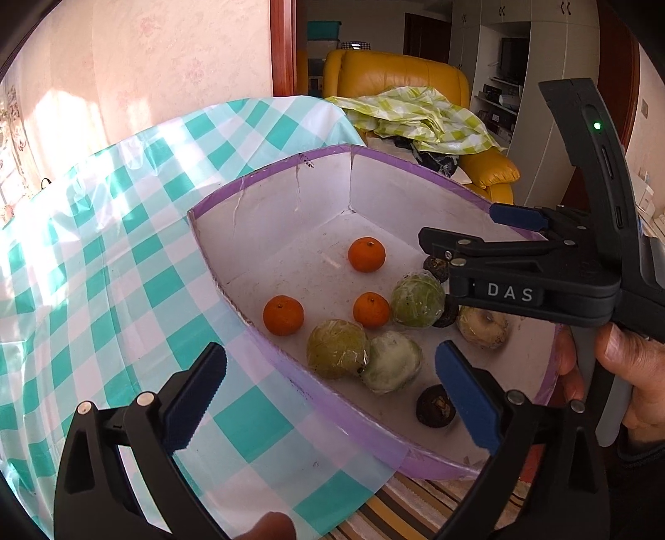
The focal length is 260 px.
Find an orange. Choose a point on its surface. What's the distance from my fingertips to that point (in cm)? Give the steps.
Where the fingertips would meet: pixel (330, 339), depth ≈ 13.1 cm
Orange: pixel (282, 312), depth ≈ 24.2 cm
Forward = object depth - fingertip depth = 24.2 - 13.1 = 11.1 cm
Right of the fingertips ≈ -4.6 cm
Down from the fingertips ≈ 0.3 cm
Distance = sqrt(forward^2 + right^2 + down^2) = sqrt(11.1^2 + (-4.6)^2 + 0.3^2) = 12.0 cm
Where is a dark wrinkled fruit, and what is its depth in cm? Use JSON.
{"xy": [435, 409], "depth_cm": 18.5}
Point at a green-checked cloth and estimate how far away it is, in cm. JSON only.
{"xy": [416, 113], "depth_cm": 89.6}
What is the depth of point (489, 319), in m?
0.233
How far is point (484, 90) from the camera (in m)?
1.964
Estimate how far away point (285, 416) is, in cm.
20.3
